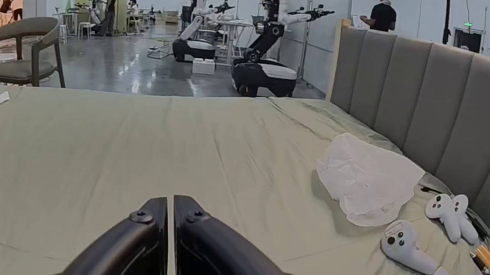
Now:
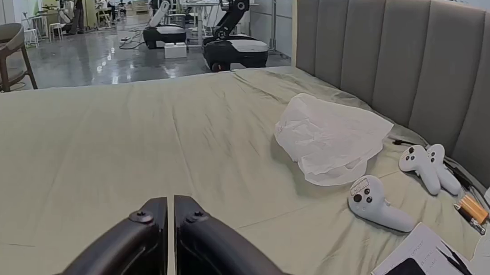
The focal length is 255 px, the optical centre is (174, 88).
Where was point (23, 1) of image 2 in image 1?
out of view
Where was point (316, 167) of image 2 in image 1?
[357, 208]
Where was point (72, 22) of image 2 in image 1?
[102, 24]
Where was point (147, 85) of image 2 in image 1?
[185, 102]
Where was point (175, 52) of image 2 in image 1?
[203, 68]
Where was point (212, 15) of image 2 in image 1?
[243, 35]
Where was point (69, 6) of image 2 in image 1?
[102, 8]
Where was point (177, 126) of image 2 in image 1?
[219, 150]
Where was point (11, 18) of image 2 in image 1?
[42, 11]
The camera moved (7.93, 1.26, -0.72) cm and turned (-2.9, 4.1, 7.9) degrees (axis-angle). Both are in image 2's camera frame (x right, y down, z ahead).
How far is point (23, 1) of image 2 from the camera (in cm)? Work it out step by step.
Same point in image 1: out of view, so can't triangulate
Depth by eye ≈ 599.8 cm
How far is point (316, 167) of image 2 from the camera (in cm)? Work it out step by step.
Same point in image 1: (357, 208)
Lens distortion: too large to triangulate
Depth by eye ≈ 39.8 cm
